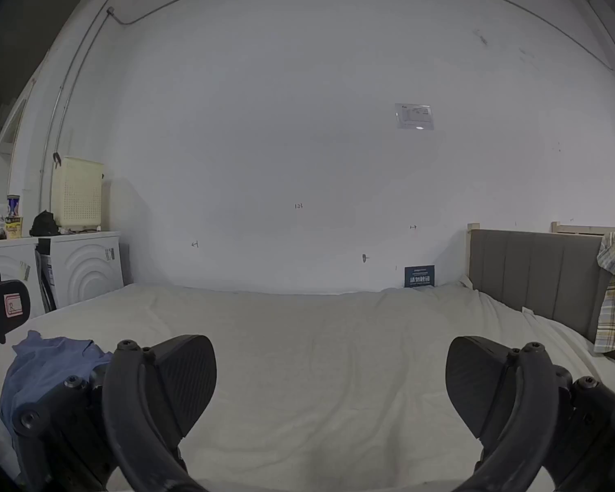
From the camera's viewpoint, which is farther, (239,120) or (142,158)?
(142,158)

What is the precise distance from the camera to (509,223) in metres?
1.043

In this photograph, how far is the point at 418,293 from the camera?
1.017 m

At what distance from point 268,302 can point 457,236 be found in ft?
3.446

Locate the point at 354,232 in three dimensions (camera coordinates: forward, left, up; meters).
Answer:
(1.178, -0.244, 0.068)

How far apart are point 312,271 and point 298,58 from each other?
1288 mm

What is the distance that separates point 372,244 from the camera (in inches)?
46.18

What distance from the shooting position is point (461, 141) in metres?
1.045

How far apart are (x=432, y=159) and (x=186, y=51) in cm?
192.1

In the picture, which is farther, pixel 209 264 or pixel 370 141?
pixel 209 264

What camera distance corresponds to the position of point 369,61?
1.058 meters

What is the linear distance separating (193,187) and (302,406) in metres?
1.280

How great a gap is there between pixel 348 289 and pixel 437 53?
1.610 m

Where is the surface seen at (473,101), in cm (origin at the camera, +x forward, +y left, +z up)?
(99.4, -102.2, 88.9)

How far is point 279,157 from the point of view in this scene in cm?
118.8

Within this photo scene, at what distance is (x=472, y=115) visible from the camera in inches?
39.73

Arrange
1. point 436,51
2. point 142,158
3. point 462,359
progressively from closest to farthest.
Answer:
point 462,359 → point 436,51 → point 142,158

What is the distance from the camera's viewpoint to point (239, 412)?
1.234 ft

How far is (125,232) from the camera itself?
4.501ft

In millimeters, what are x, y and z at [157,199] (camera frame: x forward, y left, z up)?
(1308, 987, 279)

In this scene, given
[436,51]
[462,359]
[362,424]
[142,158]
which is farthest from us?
[142,158]

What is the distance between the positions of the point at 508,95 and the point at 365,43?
105.6 cm

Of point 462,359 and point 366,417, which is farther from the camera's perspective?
point 366,417
